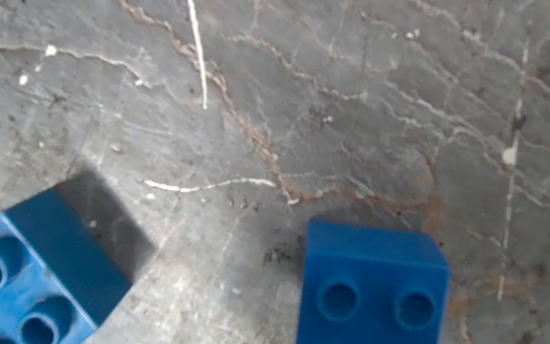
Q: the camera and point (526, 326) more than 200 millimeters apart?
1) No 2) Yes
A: 1
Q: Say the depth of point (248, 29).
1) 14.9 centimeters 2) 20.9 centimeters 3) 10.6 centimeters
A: 3
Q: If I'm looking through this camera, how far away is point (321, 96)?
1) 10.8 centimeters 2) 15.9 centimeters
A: 1
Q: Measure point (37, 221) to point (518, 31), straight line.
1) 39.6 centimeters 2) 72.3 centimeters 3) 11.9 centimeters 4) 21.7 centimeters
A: 3
